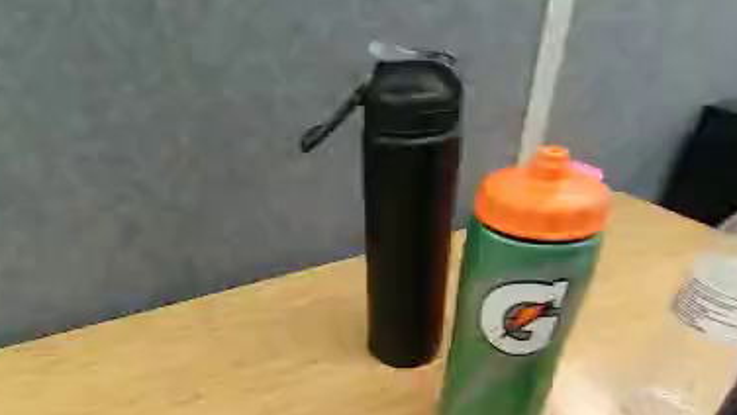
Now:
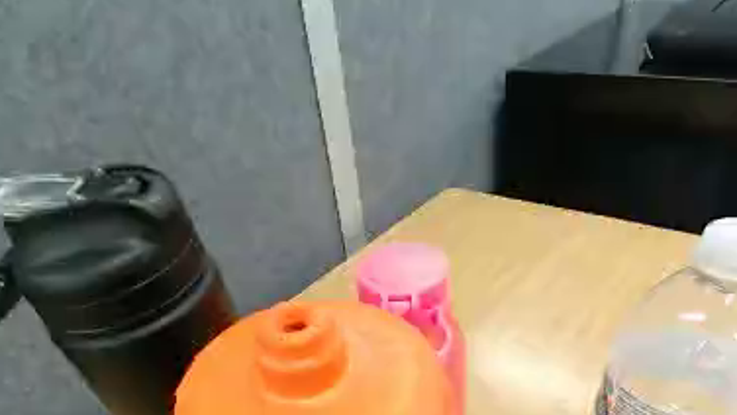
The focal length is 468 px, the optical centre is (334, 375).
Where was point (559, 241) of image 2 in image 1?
[698, 249]
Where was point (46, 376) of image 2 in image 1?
[279, 217]
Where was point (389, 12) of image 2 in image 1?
[614, 27]
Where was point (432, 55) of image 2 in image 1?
[639, 72]
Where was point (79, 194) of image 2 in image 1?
[421, 58]
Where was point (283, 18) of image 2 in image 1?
[530, 11]
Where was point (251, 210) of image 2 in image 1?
hidden
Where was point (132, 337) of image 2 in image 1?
[415, 142]
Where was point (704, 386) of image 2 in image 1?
out of view
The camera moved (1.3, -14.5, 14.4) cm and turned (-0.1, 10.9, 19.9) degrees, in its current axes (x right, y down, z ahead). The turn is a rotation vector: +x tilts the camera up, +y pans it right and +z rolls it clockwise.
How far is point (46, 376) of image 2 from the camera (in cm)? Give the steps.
Same point in image 1: (279, 217)
Lens distortion: small
With the camera's turn undone = (279, 217) rotated by (0.1, -10.9, -19.9) degrees = (133, 253)
Disparity in y = 253 - 376 = -123 px
Pixels from centre = 253 - 375 = -122 px
Depth = (focal length × move down - pixels from centre × move ahead) / disparity = (468 × (-14.5) - (-122) × 14.4) / (-123) = (-6786 - (-1756.8)) / (-123) = -5029.2 / (-123) = 40.9 cm
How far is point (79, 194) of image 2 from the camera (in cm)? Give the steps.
Same point in image 1: (421, 58)
Lens distortion: small
With the camera's turn undone = (421, 58) rotated by (0.1, -10.9, -19.9) degrees = (219, 60)
Disparity in x = 219 - 79 = 140 px
Pixels from centre = 219 - 334 = -115 px
Depth = (focal length × move right - pixels from centre × move ahead) / disparity = (468 × 1.3 - (-115) × 14.4) / 140 = (608.4 - (-1656)) / 140 = 2264.4 / 140 = 16.2 cm
